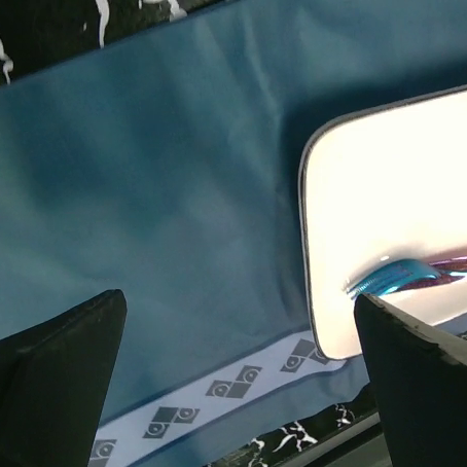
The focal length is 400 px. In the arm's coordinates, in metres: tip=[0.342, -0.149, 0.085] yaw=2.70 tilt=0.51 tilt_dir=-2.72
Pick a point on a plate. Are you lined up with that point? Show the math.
Plate: pixel (440, 195)
Where the gripper would land: (193, 224)
Gap right in the picture ≈ 0.152 m
Gap up in the picture ≈ 0.004 m
Picture right, in the arm's axes = (cos(yaw), sin(yaw)) = (cos(2.70), sin(2.70)) = (-0.904, 0.427)
Picture up, in the arm's axes = (-sin(yaw), cos(yaw)) = (-0.427, -0.904)
Move = gap right × picture right + gap up × picture up = 0.152 × (-0.904, 0.427) + 0.004 × (-0.427, -0.904) = (-0.139, 0.061) m
Target = tip + move = (0.342, -0.149) + (-0.139, 0.061) = (0.203, -0.088) m
Distance to move = √((-0.139)² + 0.061²) = 0.152 m
Lined up (within 0.02 m)? 0.152 ≥ 0.02, so no
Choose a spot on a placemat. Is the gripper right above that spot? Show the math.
Placemat: pixel (121, 185)
Where the gripper would land: (193, 224)
Gap right in the picture ≈ -0.033 m
Gap up in the picture ≈ 0.024 m
Picture right, in the arm's axes = (cos(yaw), sin(yaw)) = (cos(2.70), sin(2.70)) = (-0.904, 0.427)
Picture up, in the arm's axes = (-sin(yaw), cos(yaw)) = (-0.427, -0.904)
Move = gap right × picture right + gap up × picture up = -0.033 × (-0.904, 0.427) + 0.024 × (-0.427, -0.904) = (0.020, -0.036) m
Target = tip + move = (0.342, -0.149) + (0.020, -0.036) = (0.362, -0.185) m
Distance to move = √(0.020² + (-0.036)²) = 0.041 m
Lined up (within 0.02 m)? 0.041 ≥ 0.02, so no
